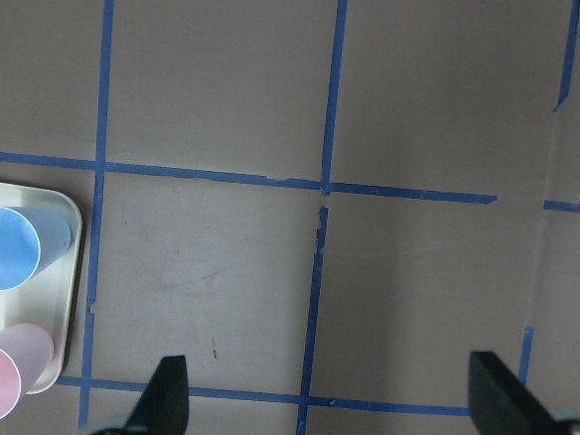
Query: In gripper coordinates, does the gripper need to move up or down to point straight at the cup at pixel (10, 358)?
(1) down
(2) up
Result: 1
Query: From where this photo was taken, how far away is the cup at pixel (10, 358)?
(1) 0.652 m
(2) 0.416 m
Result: 2
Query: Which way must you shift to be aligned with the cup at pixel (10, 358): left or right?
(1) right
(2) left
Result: 2
